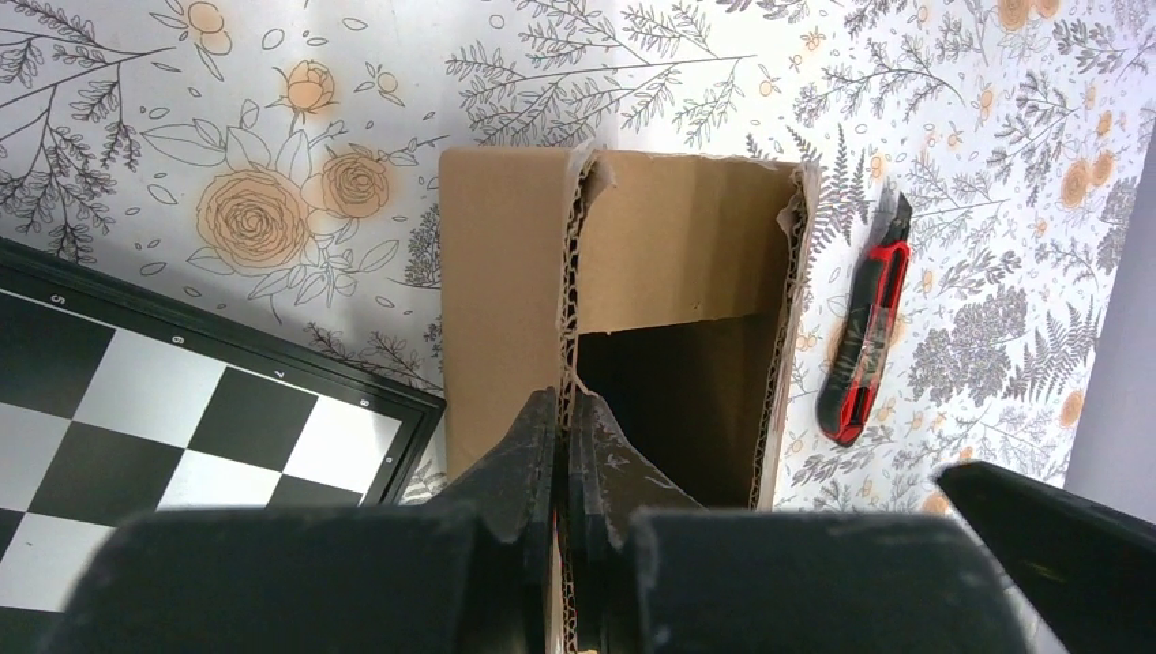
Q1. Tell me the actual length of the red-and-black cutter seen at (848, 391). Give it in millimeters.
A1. 166mm.

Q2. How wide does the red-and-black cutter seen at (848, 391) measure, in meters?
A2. 0.033m.

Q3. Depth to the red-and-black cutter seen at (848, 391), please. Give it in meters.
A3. 0.394m.

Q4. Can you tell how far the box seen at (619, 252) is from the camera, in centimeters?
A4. 15.9cm.

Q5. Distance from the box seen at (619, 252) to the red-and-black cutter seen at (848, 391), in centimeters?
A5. 29.6cm.

